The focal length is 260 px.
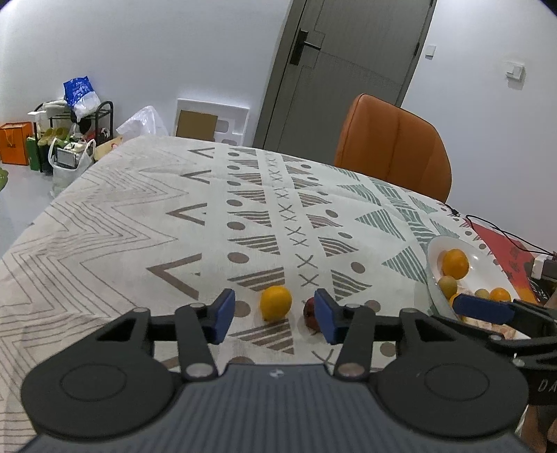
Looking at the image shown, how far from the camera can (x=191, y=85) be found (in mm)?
1338

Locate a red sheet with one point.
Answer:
(505, 251)

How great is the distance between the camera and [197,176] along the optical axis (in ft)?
1.058

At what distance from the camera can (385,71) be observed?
4.361 ft

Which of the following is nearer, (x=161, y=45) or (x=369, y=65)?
(x=161, y=45)

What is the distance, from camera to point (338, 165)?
24.65 inches

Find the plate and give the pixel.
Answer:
[435,279]

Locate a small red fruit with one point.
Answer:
[310, 314]

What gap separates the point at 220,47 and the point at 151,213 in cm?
145.3

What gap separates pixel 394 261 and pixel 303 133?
1.468 metres

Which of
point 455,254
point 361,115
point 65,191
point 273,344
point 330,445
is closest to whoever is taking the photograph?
point 330,445

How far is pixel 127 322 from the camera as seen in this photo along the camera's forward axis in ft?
0.271

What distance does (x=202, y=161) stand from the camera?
35.9 cm

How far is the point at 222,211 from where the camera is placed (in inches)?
10.77

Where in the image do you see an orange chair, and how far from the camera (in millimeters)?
(393,146), 728 millimeters

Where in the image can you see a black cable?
(494, 227)

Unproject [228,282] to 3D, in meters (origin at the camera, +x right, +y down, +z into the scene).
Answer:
(-0.038, 0.039, 0.202)

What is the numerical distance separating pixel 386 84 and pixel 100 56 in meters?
1.894

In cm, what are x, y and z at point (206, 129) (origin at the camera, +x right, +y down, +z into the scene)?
(-43.0, -63.9, 147.1)

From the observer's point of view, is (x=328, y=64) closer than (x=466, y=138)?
No

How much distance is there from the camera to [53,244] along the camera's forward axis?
0.171 meters

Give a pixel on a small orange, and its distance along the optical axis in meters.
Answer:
(276, 302), 0.184 meters

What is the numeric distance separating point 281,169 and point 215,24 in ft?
4.473
